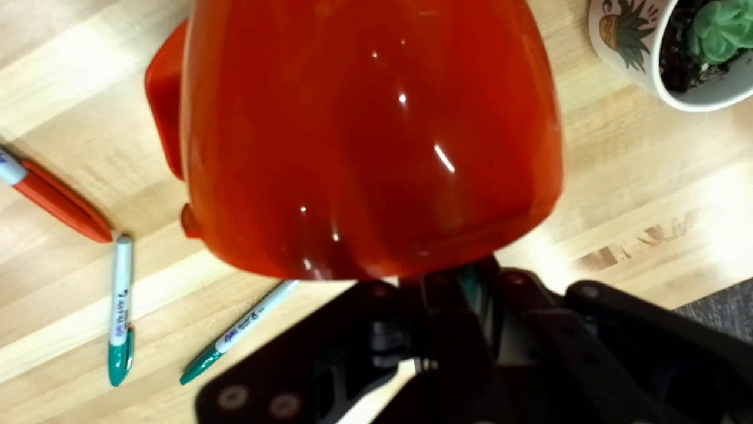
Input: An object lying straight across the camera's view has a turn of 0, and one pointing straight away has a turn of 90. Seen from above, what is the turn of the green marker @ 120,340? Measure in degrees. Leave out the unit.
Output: 71
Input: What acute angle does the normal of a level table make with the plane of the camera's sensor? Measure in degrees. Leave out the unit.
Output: 52
